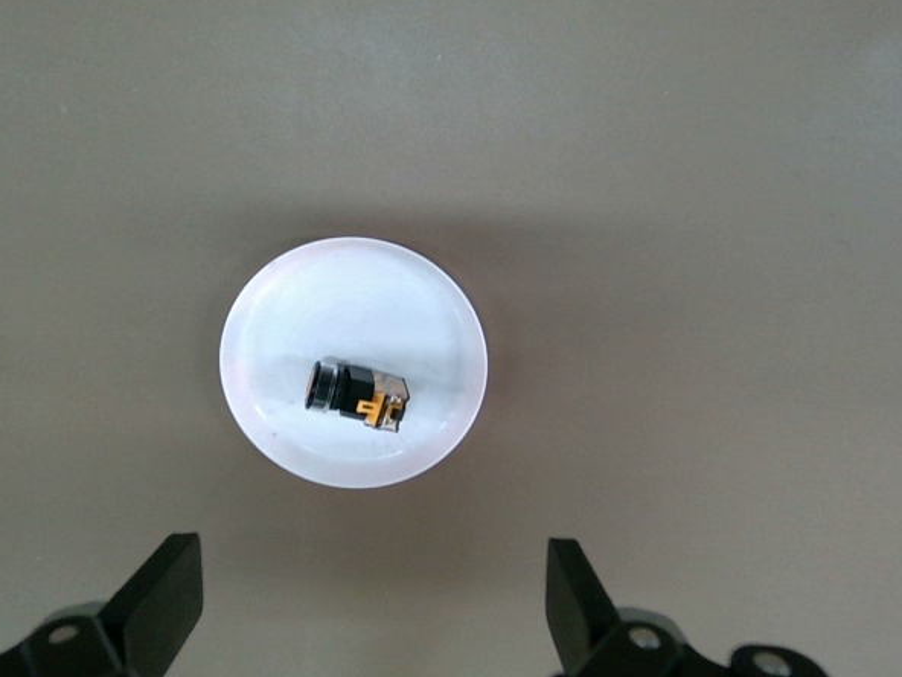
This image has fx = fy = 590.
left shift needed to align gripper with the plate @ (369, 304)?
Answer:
yes
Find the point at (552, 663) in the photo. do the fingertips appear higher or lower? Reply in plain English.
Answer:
The fingertips are higher in the photo.
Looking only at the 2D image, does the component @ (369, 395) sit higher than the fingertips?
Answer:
Yes.
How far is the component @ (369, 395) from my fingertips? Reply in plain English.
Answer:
The separation between the fingertips and the component @ (369, 395) measures 9.2 inches.
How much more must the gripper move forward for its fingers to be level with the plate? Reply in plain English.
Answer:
In the gripper's forward direction, the gap from the tips to the plate measures 10.2 inches.
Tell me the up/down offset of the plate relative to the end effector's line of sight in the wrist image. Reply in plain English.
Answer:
Seen from the wrist camera, the plate sits off the gripper axis vertically, at 2.1 inches up.
